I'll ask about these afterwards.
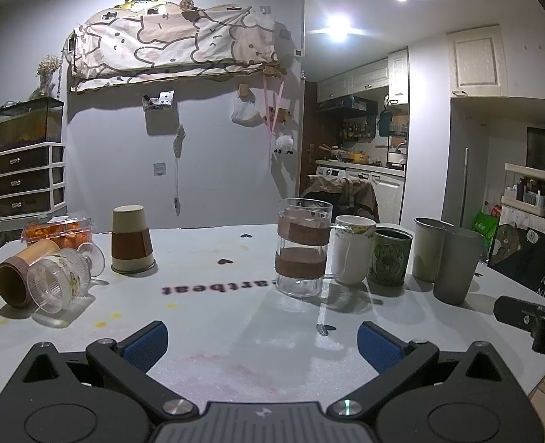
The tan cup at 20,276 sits 26.5 centimeters from the camera.
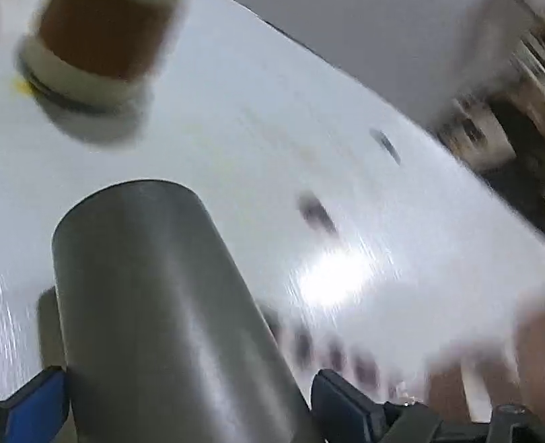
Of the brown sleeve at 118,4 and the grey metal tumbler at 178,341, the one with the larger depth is the brown sleeve.
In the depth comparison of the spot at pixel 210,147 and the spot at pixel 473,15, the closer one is the spot at pixel 210,147.
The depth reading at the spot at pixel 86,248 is 14.1 centimeters.
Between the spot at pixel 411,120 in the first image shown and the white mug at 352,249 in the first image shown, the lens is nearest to the white mug at 352,249 in the first image shown.
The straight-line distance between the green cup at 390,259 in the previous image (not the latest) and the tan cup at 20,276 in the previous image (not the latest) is 54.0 centimeters.
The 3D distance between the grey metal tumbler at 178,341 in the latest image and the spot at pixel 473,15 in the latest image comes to 107.7 centimeters.
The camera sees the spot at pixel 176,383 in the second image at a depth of 11.4 centimeters.
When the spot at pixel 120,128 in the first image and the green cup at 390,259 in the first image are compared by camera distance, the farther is the spot at pixel 120,128 in the first image.
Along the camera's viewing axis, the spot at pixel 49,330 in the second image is 16.9 centimeters out.
